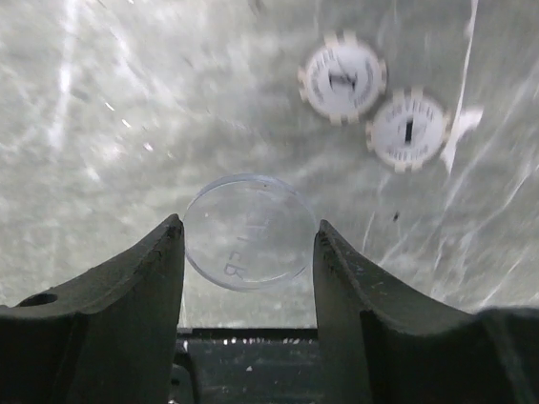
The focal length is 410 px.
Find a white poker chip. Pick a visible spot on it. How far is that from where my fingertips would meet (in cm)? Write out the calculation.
Where the fingertips would meet: pixel (252, 226), depth ≈ 14.9 cm
White poker chip: pixel (342, 74), depth ≈ 18.5 cm
Ahead = object depth − fingertip depth = 18.5 − 14.9 = 3.6 cm
Right of the fingertips ≈ 3.9 cm
Down from the fingertips ≈ -6.4 cm
Total distance = √(ahead² + right² + down²) = √(3.6² + 3.9² + (-6.4)²) = 8.3 cm
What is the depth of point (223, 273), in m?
0.160
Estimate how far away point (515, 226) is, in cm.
21.7
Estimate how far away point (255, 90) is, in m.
0.192
